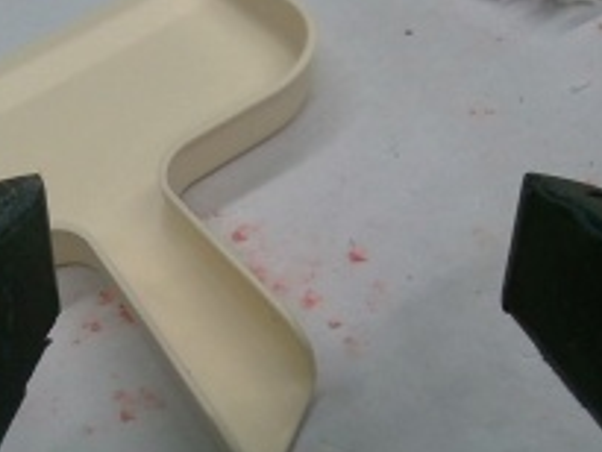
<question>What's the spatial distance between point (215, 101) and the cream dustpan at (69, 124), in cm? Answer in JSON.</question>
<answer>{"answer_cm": 5.0}</answer>
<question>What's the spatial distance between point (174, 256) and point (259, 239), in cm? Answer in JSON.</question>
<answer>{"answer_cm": 2.4}</answer>
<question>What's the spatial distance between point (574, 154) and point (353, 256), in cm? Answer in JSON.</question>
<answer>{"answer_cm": 7.3}</answer>
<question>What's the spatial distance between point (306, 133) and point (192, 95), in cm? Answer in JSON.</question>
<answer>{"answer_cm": 4.4}</answer>
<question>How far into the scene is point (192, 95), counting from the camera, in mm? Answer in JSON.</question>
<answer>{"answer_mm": 215}</answer>
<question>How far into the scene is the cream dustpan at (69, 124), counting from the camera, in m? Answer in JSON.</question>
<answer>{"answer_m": 0.209}</answer>
